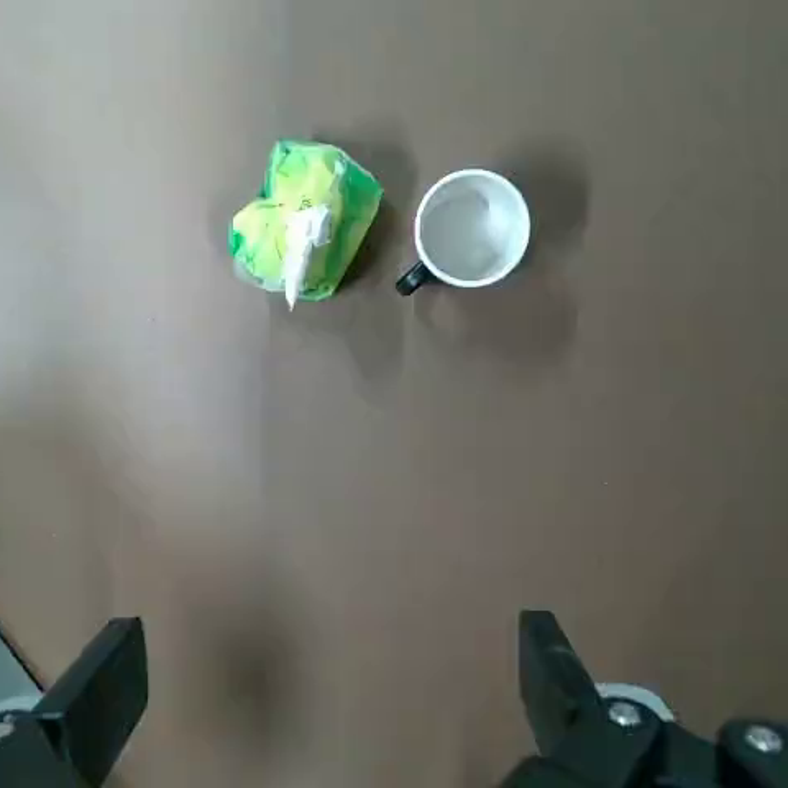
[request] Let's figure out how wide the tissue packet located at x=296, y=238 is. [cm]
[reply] Measured across, the tissue packet located at x=296, y=238 comes to 9.8 centimetres.
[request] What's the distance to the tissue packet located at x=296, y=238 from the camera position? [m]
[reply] In camera coordinates, the tissue packet located at x=296, y=238 has a depth of 0.526 metres.
